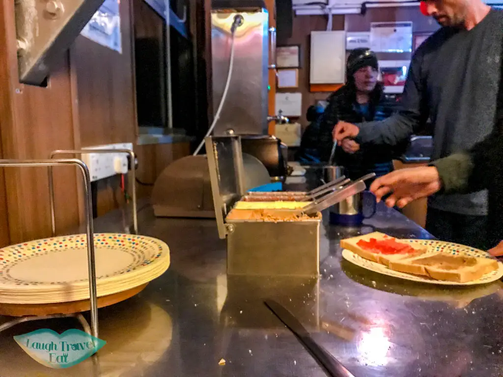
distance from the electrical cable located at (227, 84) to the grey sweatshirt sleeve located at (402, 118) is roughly 0.66 m
